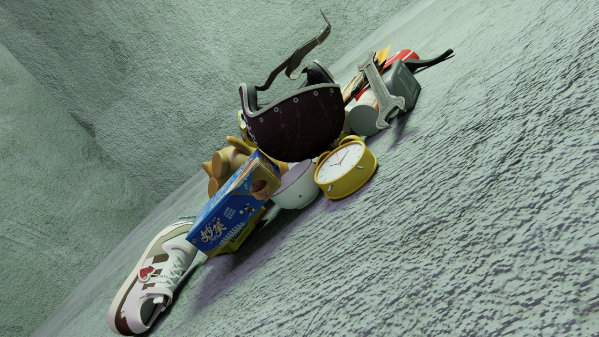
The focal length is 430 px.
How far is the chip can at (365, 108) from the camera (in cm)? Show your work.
Opposite edges: (363, 87), (365, 136)
Actual span across the view: about 11.3 cm
Apparent span = sqrt((365 - 363)^2 + (136 - 87)^2) = 49 px
Distance from the camera = focal length * actual span / apparent span = 430 * 11.3 / 49 = 99.2 cm
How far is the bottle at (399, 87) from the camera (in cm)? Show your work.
Opposite edges: (386, 68), (414, 106)
Actual span across the view: about 9.9 cm
Apparent span = sqrt((414 - 386)^2 + (106 - 68)^2) = 47 px
Distance from the camera = focal length * actual span / apparent span = 430 * 9.9 / 47 = 90.6 cm
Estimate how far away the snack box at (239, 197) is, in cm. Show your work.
Opposite edges: (273, 162), (195, 247)
Actual span across the view: about 23.4 cm
Apparent span = sqrt((273 - 195)^2 + (247 - 162)^2) = 115 px
Distance from the camera = focal length * actual span / apparent span = 430 * 23.4 / 115 = 87.5 cm
